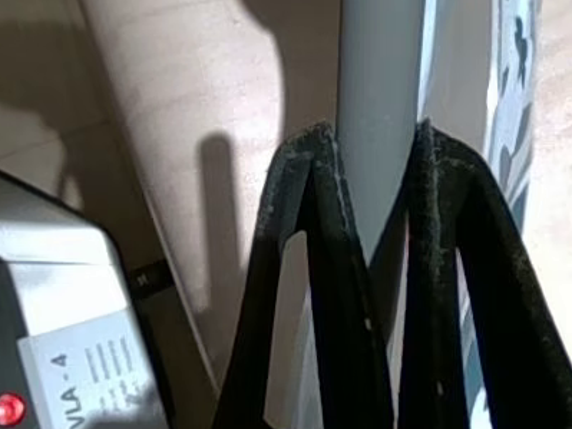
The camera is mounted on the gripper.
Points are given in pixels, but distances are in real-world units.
Q: How far does the point at <59, 192> sit from the point at <432, 171>? A rough figure will do.
A: around 977 millimetres
Q: Range to the point at <268, 109>? A rough figure will do.
A: around 307 millimetres
Q: How far off is the point at <59, 192> from whoever took this picture? A rough figure will do.
A: around 1050 millimetres
Q: What's the z-distance of the point at <103, 392> from the camera? A rough figure will do.
A: around 773 millimetres
